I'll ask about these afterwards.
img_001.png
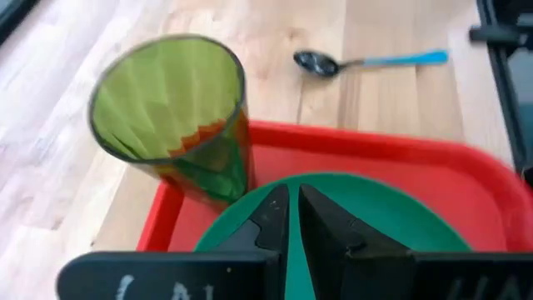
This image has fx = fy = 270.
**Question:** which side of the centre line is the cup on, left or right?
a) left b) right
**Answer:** a

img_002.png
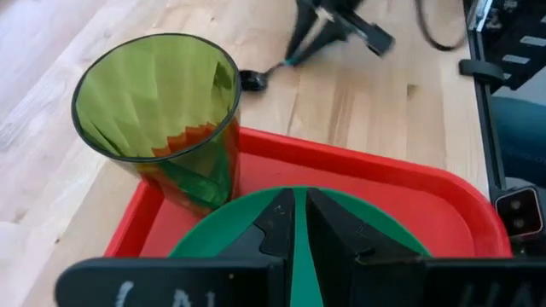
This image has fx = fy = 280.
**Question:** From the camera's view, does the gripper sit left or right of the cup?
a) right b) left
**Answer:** a

